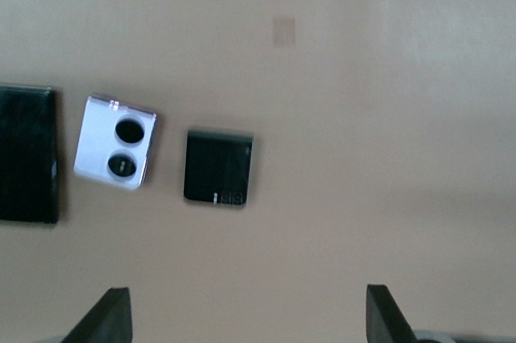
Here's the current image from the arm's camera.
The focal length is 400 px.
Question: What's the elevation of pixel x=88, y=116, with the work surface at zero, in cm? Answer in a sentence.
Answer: Relative to the work surface, the height of pixel x=88, y=116 is 1.6 cm.

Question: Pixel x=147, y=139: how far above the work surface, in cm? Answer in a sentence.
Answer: Measured up from the work surface, pixel x=147, y=139 is at 1.6 cm.

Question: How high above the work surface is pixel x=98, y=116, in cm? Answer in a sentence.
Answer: Pixel x=98, y=116 is 1.6 cm above the work surface.

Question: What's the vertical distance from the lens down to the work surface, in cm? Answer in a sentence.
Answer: The lens's height over the work surface is 43.6 cm.

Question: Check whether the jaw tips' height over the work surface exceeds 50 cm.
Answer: No

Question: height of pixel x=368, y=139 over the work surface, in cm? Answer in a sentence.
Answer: Measured up from the work surface, pixel x=368, y=139 is at 0.0 cm.

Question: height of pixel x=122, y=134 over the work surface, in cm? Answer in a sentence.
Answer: Pixel x=122, y=134 is 1.7 cm above the work surface.

